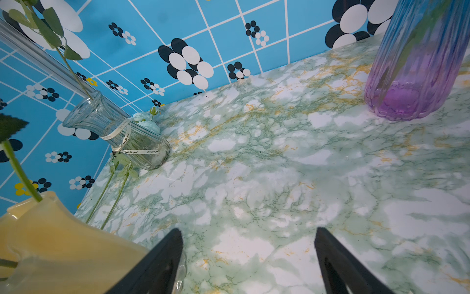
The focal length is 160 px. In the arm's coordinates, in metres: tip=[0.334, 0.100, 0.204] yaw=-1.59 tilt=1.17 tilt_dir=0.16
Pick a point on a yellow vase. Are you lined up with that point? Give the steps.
Yellow vase: pixel (71, 257)
Where the gripper would land if it went straight down: (297, 265)
Offset right in the image ≈ -0.200 m
Offset up in the image ≈ -0.002 m
Image right, in the arm's axes = (cos(yaw), sin(yaw)) = (cos(-1.59), sin(-1.59)) = (-0.019, -1.000)
Image up, in the arm's axes = (-sin(yaw), cos(yaw)) = (1.000, -0.019)
Move = offset right · image right + offset up · image up = -0.200 · (-0.019, -1.000) + (-0.002) · (1.000, -0.019) = (0.002, 0.200) m
New position = tip + move = (0.334, 0.100) + (0.002, 0.200) = (0.336, 0.300) m
Distance to move = √(0.002² + 0.200²) = 0.200 m
Lined up (within 0.02 m)? 0.200 ≥ 0.02, so no
